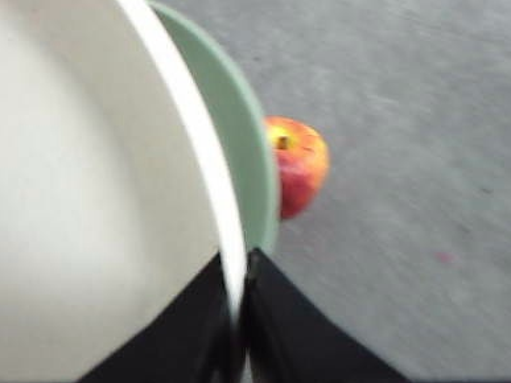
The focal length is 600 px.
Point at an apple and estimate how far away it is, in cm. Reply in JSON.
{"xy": [301, 152], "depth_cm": 43.4}
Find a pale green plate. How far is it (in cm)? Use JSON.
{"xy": [231, 101], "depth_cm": 30.4}
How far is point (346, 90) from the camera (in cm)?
58.7
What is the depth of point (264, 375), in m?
0.100
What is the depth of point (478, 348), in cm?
41.7
